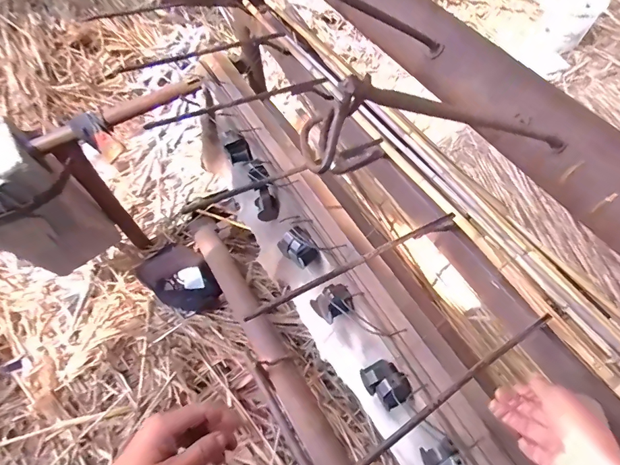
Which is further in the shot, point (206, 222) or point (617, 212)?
point (206, 222)

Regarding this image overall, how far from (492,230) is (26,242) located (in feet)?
2.846

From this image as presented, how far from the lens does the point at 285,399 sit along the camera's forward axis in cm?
116.6

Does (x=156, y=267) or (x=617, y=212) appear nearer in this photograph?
(x=617, y=212)

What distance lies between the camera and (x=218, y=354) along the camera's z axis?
111.5 centimetres

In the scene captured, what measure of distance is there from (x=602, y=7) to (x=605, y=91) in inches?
26.36

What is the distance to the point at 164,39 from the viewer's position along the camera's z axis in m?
1.542

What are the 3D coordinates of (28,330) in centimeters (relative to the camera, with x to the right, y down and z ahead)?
(-77.4, 26.9, 111.2)

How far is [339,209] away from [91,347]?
82.2 centimetres

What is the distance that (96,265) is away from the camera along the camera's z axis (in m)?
1.085

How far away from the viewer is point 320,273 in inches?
32.64

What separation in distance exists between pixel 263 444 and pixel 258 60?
0.986 meters

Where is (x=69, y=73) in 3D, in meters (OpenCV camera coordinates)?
(-0.701, -0.465, 1.155)

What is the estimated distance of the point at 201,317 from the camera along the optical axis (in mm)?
1089

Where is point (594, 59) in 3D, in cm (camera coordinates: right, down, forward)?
(154.4, -93.9, 210.6)

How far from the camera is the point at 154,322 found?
1065 mm

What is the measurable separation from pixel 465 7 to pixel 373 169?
2081 mm

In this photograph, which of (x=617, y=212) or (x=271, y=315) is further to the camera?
(x=271, y=315)

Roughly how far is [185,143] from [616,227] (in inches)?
60.30

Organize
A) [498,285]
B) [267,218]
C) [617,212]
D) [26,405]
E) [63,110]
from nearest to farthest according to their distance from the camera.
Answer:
[617,212] → [498,285] → [267,218] → [26,405] → [63,110]

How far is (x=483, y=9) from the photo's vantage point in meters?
2.309

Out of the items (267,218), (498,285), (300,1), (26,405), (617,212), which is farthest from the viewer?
(300,1)

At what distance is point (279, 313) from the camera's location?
1161 millimetres
